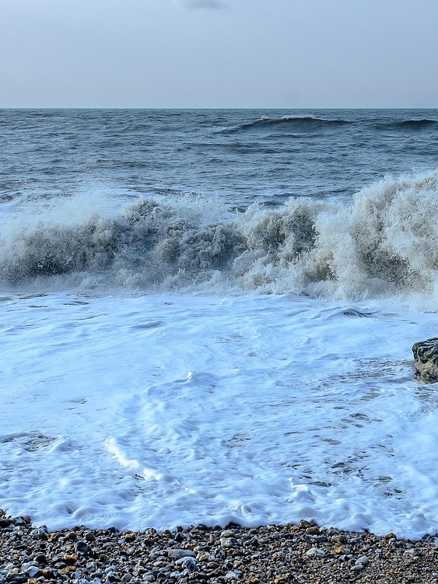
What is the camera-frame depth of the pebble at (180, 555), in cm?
276.4
